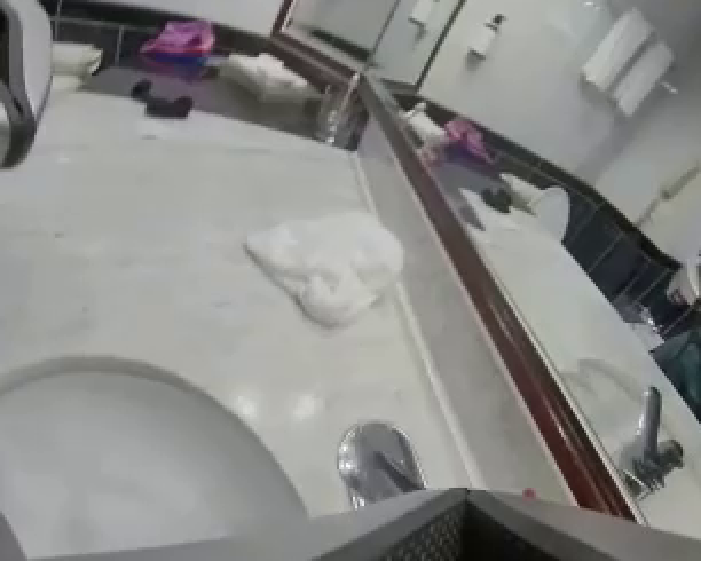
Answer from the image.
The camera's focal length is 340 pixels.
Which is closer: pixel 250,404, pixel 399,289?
pixel 250,404
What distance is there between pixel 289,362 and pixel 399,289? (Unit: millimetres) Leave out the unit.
185
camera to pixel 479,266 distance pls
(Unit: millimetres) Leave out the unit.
316
